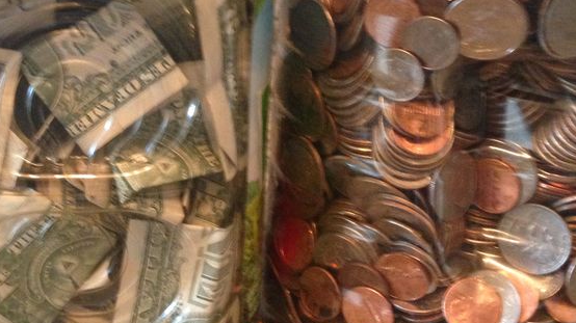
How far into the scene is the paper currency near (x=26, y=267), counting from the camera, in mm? 362mm
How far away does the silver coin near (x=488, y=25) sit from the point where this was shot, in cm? 36cm
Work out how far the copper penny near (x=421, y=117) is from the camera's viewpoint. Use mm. 369mm
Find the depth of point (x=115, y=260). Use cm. 37cm
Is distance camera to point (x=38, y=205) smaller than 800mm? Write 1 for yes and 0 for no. 1
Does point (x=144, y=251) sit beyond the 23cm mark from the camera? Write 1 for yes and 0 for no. 1
